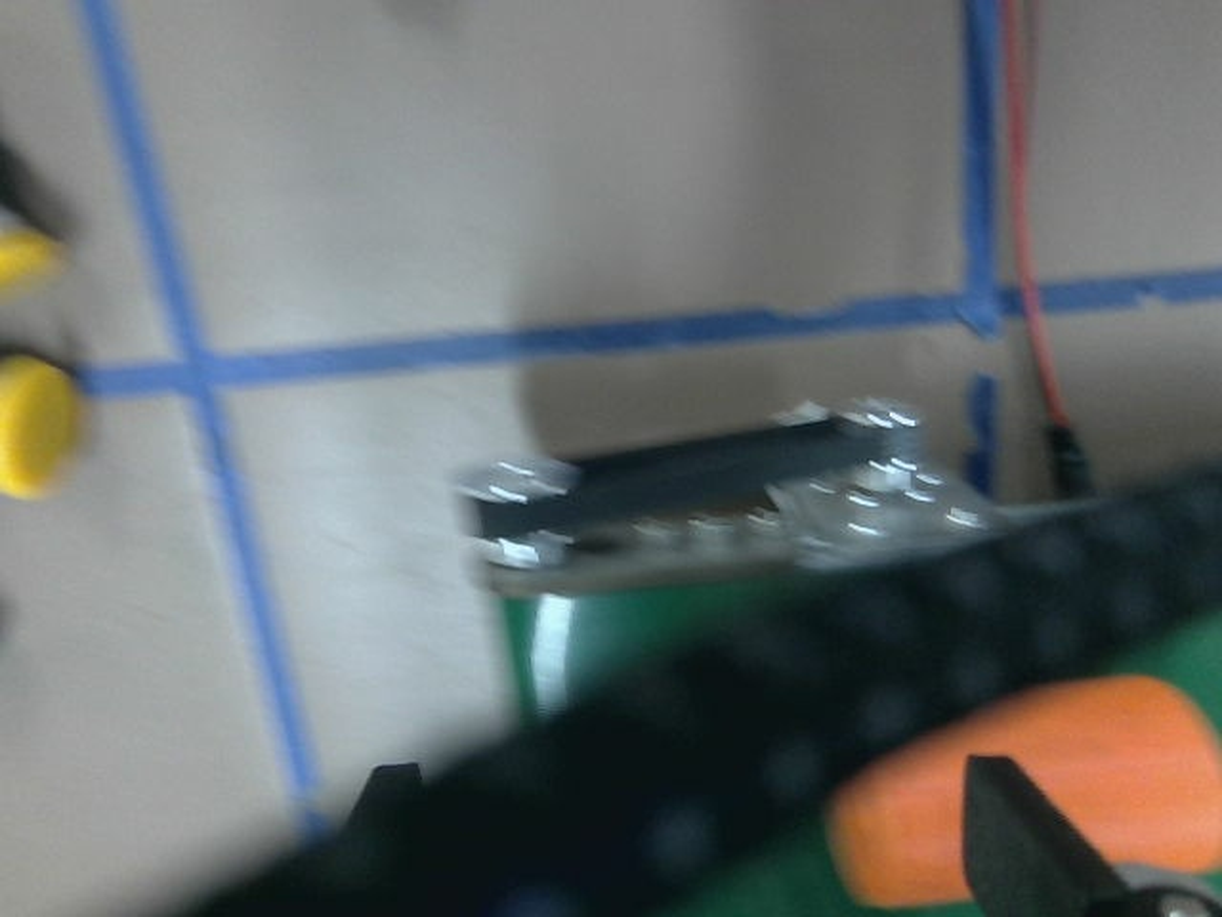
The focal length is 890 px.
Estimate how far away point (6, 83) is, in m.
0.246
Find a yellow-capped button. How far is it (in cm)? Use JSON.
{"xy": [41, 400], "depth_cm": 25.3}
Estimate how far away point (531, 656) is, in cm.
22.2
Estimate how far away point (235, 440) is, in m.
0.278
